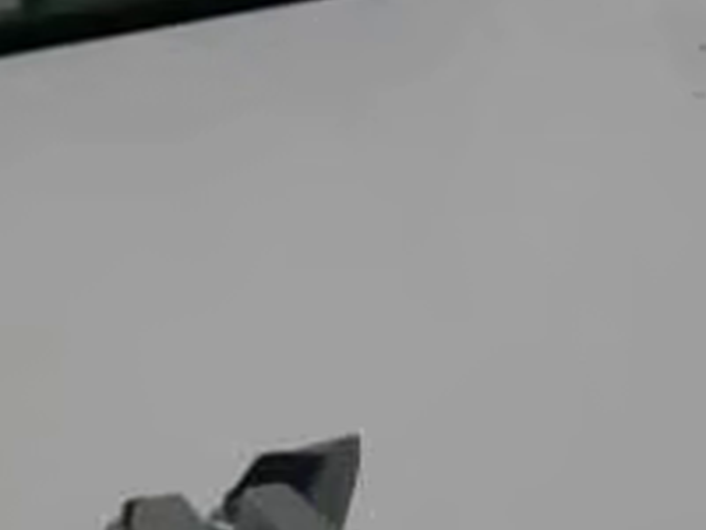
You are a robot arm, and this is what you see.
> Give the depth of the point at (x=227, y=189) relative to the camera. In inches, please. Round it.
20 in.
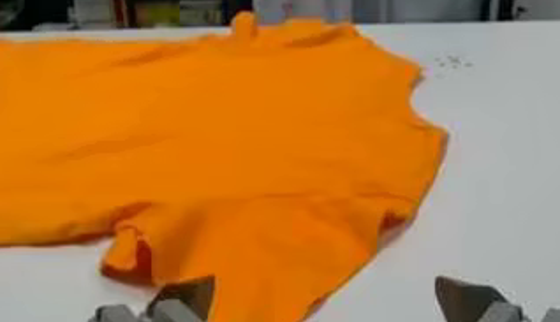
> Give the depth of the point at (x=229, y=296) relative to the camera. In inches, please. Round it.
12 in.
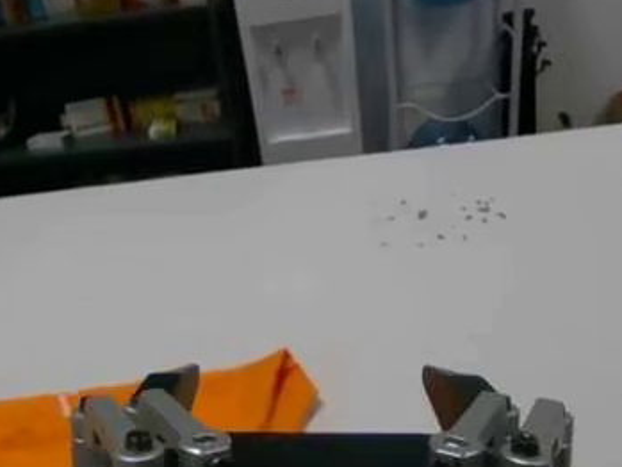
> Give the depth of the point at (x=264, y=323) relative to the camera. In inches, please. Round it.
18 in.
